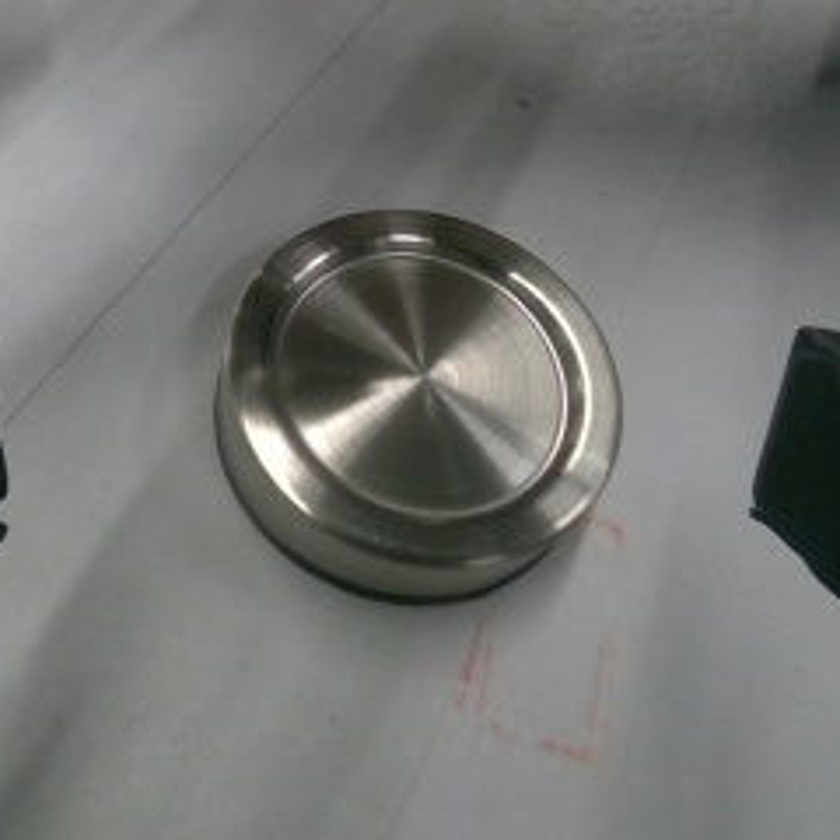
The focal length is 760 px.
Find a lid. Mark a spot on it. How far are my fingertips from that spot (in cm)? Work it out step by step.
Where the fingertips would meet: pixel (366, 387), depth ≈ 10.8 cm
Lid: pixel (421, 397), depth ≈ 13.4 cm
Forward = object depth - fingertip depth = 13.4 - 10.8 = 2.6 cm
Right of the fingertips ≈ 1.1 cm
Down from the fingertips ≈ 0.1 cm
Total distance = sqrt(forward^2 + right^2 + down^2) = sqrt(2.6^2 + 1.1^2 + 0.1^2) = 2.8 cm
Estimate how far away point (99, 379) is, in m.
0.145
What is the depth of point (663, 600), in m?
0.144
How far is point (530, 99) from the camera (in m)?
0.203
